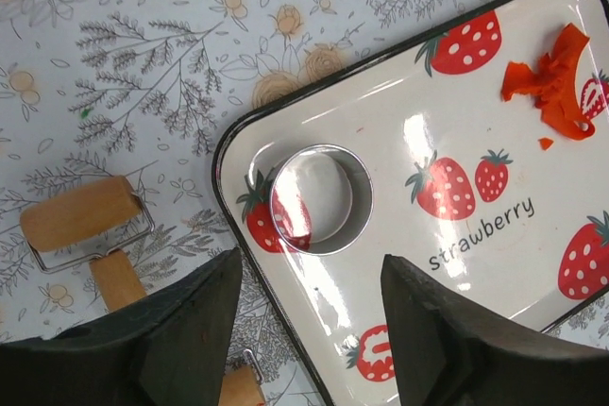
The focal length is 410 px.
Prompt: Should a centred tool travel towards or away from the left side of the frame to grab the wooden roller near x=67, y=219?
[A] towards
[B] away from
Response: A

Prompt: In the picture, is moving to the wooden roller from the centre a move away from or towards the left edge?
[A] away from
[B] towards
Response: B

